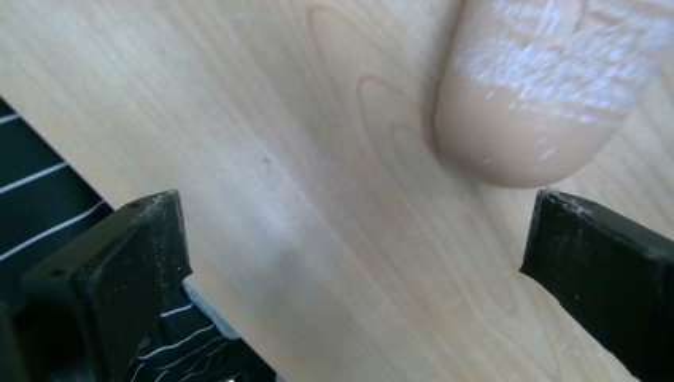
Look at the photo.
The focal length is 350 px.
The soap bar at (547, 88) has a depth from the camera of 3.9 inches.
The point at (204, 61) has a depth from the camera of 5.3 inches.
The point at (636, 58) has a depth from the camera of 3.7 inches.
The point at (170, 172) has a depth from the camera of 6.1 inches.
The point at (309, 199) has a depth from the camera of 5.9 inches.
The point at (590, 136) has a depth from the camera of 4.0 inches.
